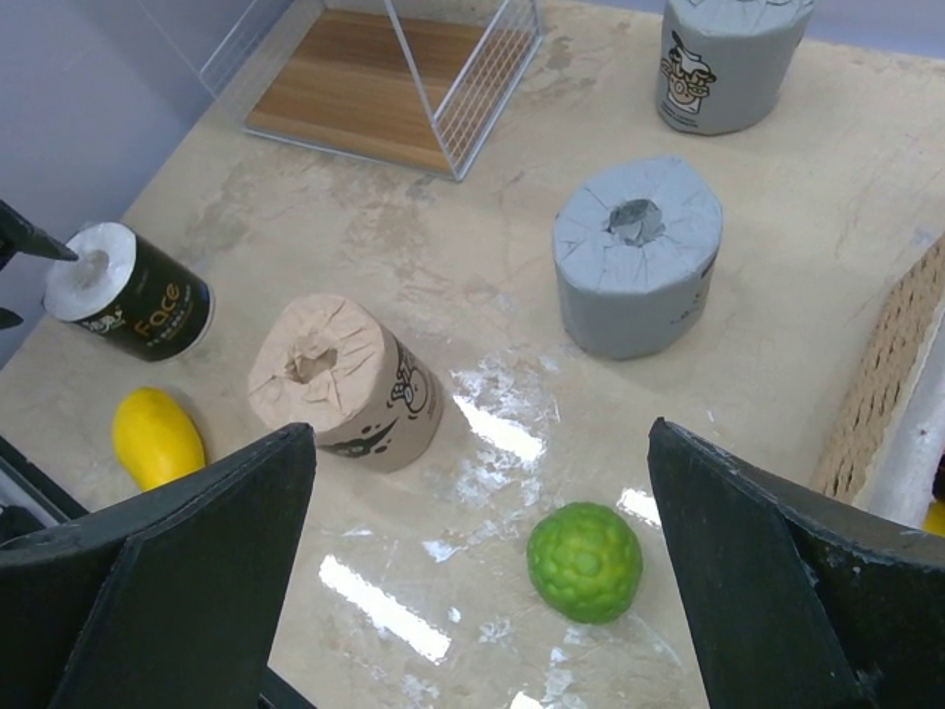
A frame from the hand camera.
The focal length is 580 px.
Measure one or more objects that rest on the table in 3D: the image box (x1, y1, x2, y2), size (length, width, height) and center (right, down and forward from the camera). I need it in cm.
- gray toilet paper roll: [552, 157, 724, 359]; [10.5, 10.3, 11.4]; [12.0, -6.0, 42.3] cm

